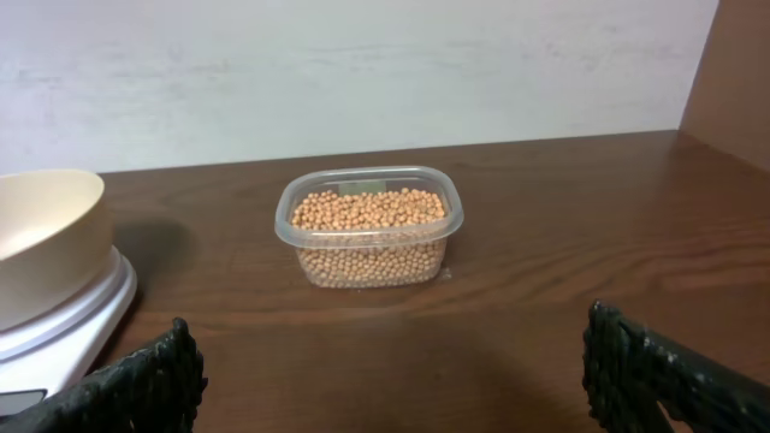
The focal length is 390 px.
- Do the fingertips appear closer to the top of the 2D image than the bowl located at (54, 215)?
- No.
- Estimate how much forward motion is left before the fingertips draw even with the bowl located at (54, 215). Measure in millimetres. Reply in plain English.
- The bowl located at (54, 215) lies ahead of the gripper tips, along the gripper axis, by 252 millimetres.
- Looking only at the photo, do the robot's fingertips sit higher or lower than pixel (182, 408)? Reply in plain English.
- In the photo, the robot's fingertips appear higher than pixel (182, 408).
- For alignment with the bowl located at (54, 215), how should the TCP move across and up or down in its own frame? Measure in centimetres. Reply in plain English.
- To line the gripper up with the bowl located at (54, 215) in its own frame, it should move 30.5 centimetres left and 7.9 centimetres down.
